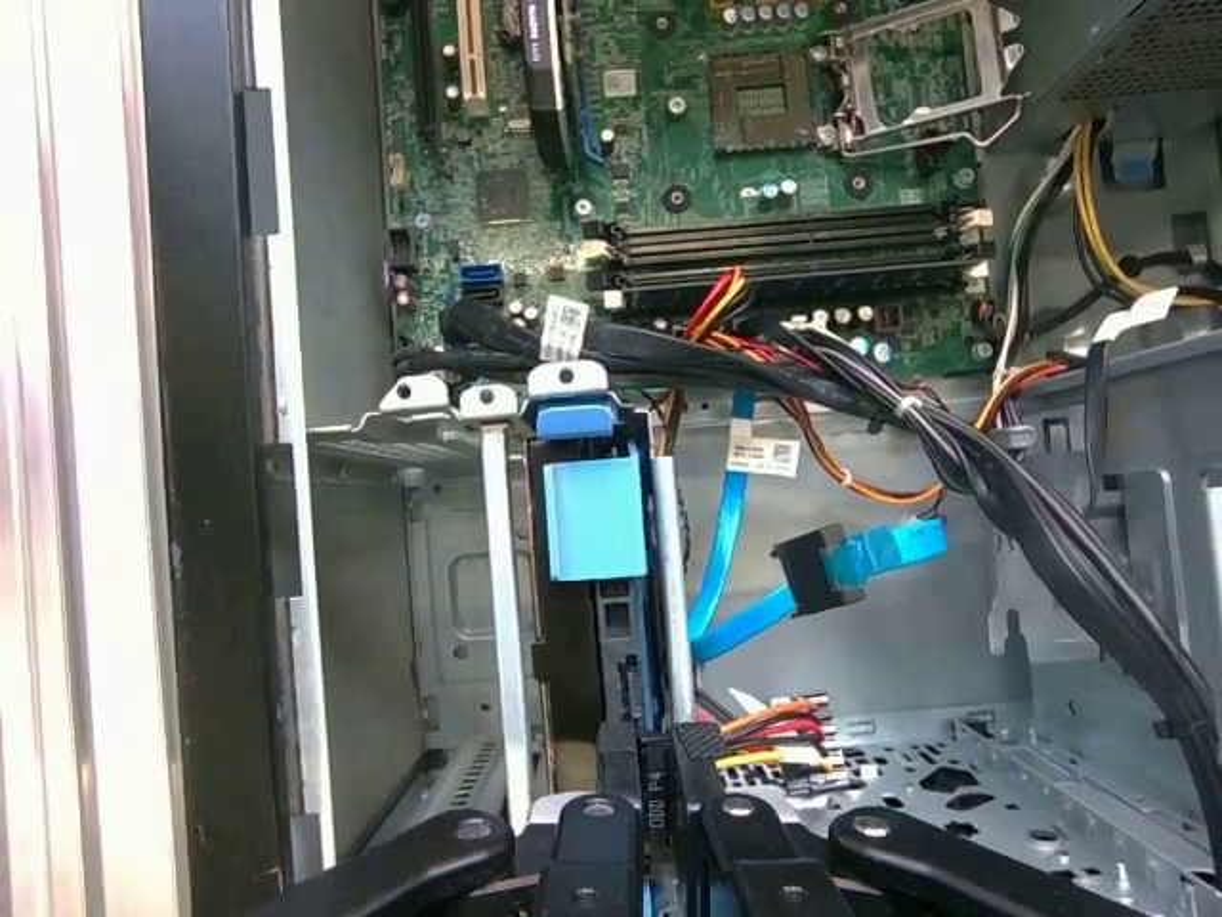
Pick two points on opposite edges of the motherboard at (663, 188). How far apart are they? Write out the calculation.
True span: about 24.3 cm
Edge pixels: (386, 188), (978, 188)
Span in the image = 978 - 386 = 592 px
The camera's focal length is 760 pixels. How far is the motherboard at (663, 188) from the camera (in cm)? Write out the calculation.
Depth = focal length * true span / span in the image = 760 * 24.3 / 592 = 31.2 cm
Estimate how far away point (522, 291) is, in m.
0.310
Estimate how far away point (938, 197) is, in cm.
30.9
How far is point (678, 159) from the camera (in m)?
0.312
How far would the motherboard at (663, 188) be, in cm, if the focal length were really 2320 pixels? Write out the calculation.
Depth = focal length * true span / span in the image = 2320 * 24.3 / 592 = 95.2 cm
